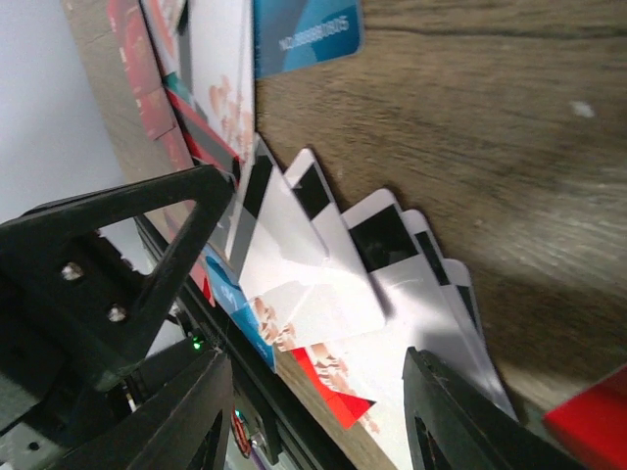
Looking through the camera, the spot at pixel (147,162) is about 0.31 metres away.
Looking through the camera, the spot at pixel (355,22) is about 0.08 metres away.
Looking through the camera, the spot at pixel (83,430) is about 0.13 metres away.
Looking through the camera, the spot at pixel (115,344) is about 0.13 metres away.
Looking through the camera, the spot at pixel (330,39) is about 0.09 metres away.
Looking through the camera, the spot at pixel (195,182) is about 0.15 metres away.
